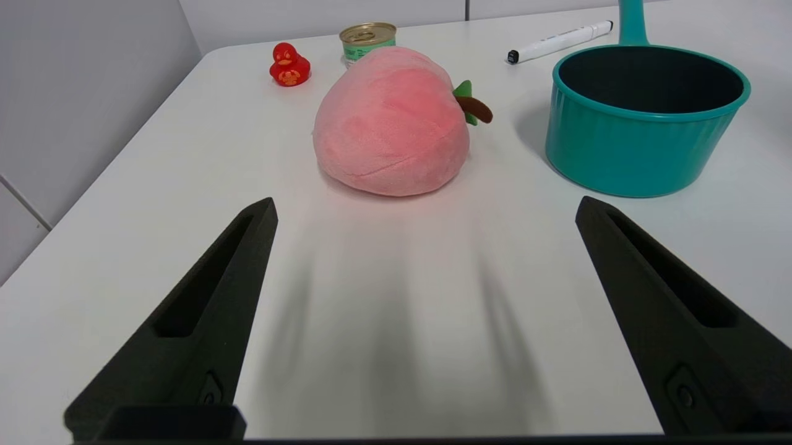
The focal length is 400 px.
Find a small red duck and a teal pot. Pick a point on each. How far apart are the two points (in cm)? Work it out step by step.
Small red duck: at (289, 70), depth ≈ 43.6 cm
Teal pot: at (647, 97), depth ≈ 30.3 cm
Difference across the image ≈ 32.0 cm
Depth difference = 43.6 - 30.3 = 13.3 cm
Distance = √(difference across the image² + depth difference²) = √(32.0² + 13.3²) = 34.7 cm
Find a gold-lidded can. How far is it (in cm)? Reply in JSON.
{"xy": [367, 36], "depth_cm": 45.0}
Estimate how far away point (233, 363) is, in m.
0.086
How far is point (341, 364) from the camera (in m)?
0.191
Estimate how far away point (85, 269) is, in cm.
25.4
